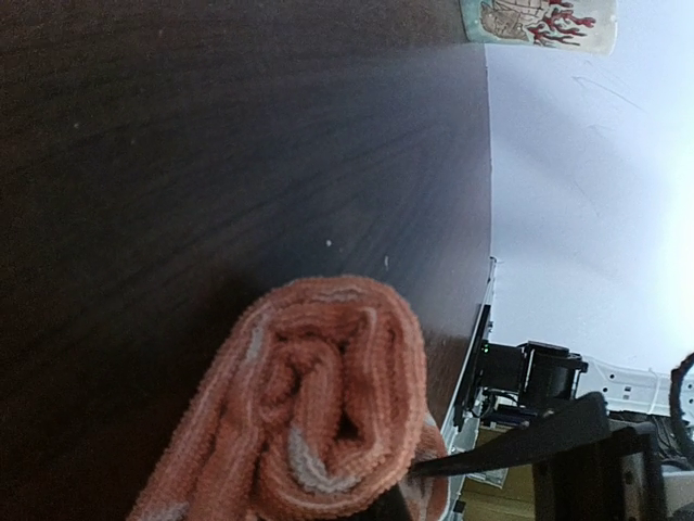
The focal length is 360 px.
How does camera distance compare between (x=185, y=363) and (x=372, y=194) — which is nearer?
(x=185, y=363)

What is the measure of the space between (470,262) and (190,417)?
1.094ft

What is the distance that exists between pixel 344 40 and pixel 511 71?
0.463 metres

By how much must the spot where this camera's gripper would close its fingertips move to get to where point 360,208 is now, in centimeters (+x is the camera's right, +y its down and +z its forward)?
(0.0, -7.5, 3.3)

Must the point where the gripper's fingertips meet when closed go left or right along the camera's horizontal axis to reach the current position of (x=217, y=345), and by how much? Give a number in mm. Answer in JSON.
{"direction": "left", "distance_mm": 31}

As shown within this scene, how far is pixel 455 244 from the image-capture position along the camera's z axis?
28.3 cm

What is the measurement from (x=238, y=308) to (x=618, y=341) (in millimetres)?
731

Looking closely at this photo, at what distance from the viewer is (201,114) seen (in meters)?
0.062

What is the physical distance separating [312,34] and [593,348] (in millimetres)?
731

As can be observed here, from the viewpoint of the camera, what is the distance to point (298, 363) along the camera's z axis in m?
0.072

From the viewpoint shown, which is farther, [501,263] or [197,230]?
[501,263]

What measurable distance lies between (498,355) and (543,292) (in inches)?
8.71

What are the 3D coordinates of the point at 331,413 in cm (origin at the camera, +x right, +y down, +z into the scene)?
(-0.5, 2.7, 6.7)

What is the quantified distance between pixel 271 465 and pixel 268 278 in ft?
0.143

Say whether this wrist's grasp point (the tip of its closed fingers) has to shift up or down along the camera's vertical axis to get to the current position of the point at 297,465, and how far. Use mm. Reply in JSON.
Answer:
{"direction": "up", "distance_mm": 17}

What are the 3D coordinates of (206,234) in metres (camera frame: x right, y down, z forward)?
(-0.029, -0.007, 0.068)

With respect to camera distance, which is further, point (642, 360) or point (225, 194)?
point (642, 360)

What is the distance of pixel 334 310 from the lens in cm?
7.6

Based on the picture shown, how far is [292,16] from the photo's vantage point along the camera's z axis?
0.079m

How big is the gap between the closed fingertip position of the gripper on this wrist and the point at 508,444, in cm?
6.2

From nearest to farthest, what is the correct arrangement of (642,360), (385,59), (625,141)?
(385,59)
(625,141)
(642,360)

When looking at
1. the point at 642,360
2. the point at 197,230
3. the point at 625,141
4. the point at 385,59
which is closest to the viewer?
the point at 197,230

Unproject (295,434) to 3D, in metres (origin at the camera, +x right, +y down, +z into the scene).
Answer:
(-0.011, 0.031, 0.064)

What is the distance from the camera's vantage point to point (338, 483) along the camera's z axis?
0.197 ft

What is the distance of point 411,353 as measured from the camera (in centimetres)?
7.2

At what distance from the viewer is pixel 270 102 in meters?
0.078

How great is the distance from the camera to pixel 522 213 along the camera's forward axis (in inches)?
21.50
